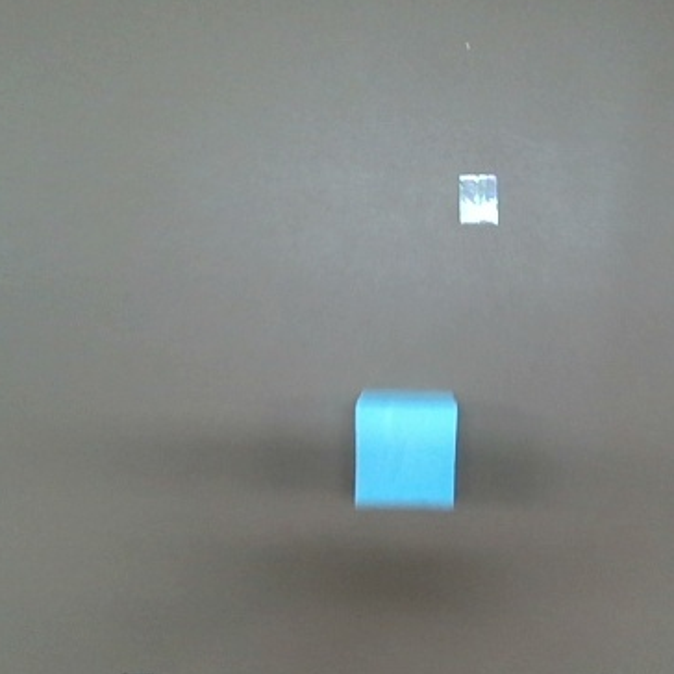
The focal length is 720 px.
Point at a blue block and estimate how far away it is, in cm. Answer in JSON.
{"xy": [406, 428], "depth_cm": 42.4}
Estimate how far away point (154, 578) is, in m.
0.49
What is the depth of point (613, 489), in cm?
48.9
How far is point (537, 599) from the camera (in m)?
0.50
